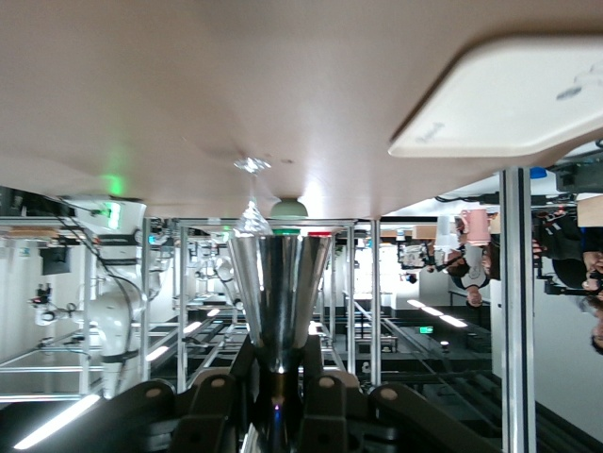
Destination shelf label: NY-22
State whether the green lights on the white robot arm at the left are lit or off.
Lit
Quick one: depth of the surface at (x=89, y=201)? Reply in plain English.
About 1.101 m from the camera.
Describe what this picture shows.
An upside-down view of a robotics workspace shows a gripper holding a shiny metal cone-shaped cup near a table with a white tray, with a white robot arm, metal frames and people in the background.
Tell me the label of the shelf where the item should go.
The item should go to the shelf labelled NY-22.
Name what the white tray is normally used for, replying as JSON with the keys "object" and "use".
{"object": "white tray", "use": "holding or carrying items"}
